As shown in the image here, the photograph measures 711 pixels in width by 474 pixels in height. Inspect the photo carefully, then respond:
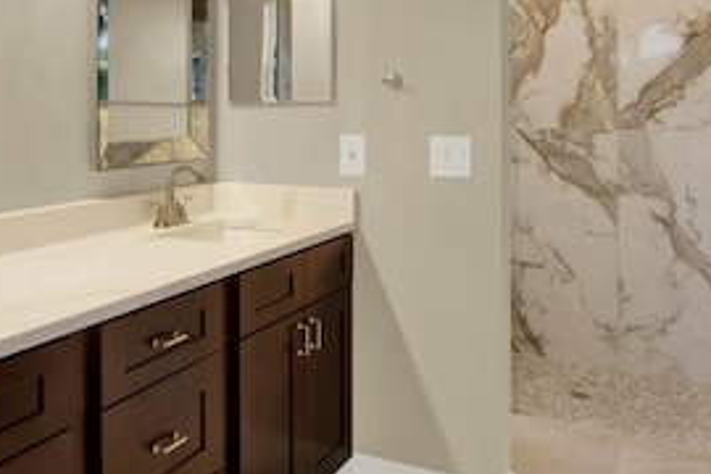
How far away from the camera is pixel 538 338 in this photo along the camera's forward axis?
4402 mm

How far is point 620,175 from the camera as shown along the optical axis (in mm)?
4172

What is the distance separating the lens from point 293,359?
2.37 m

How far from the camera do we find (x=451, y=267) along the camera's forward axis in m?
2.62

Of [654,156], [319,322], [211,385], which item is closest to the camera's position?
[211,385]

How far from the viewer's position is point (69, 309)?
1.49 m

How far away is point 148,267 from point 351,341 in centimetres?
103

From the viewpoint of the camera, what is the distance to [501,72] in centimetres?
248

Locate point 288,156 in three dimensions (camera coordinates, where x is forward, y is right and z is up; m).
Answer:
(2.76, -0.24, 0.28)

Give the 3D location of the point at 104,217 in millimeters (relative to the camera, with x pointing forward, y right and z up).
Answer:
(2328, -756, 56)

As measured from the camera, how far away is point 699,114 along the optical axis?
400cm

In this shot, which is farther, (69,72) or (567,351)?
(567,351)

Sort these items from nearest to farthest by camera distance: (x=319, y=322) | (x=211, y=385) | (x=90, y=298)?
(x=90, y=298)
(x=211, y=385)
(x=319, y=322)

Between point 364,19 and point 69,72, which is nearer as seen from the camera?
point 69,72

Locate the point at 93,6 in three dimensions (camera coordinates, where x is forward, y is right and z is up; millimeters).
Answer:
(2214, -775, 679)

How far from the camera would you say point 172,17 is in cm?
257

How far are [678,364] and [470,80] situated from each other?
229 cm

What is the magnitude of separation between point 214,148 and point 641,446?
1.99 m

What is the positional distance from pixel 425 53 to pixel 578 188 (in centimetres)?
195

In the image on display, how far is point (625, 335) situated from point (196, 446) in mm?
2852

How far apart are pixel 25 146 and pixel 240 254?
66 cm

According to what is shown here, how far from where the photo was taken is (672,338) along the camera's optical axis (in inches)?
165

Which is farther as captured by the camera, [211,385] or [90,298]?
[211,385]
